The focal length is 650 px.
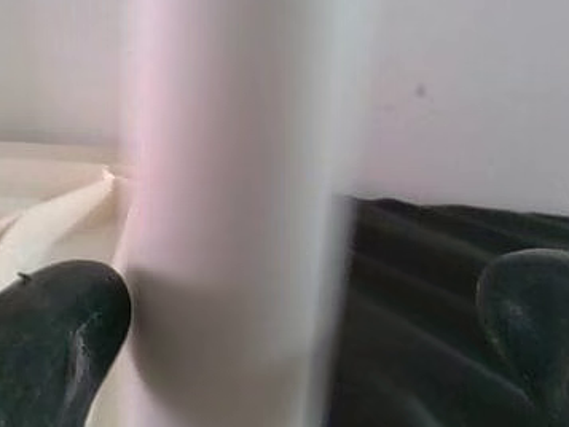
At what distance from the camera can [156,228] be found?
0.10 metres

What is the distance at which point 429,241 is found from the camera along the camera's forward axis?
0.56m

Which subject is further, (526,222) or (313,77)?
(526,222)

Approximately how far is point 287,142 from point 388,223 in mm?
501

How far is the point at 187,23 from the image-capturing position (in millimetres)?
89

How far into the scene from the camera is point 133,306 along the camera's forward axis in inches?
3.98

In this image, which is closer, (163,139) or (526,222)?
(163,139)

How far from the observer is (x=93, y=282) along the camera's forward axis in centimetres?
8.4

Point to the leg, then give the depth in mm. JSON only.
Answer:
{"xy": [238, 247], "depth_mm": 95}

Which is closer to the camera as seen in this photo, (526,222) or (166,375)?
(166,375)

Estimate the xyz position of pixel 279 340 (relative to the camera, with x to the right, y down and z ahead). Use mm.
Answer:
(-1, 19, 99)

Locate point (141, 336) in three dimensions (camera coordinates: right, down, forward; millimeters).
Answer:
(-23, 19, 100)

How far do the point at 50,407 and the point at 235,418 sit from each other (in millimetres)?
38

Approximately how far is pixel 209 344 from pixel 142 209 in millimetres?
24

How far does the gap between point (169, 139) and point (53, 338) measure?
1.40 inches

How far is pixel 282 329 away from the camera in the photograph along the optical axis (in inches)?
3.91

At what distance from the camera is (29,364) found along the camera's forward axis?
67mm

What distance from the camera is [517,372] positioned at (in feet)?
0.30
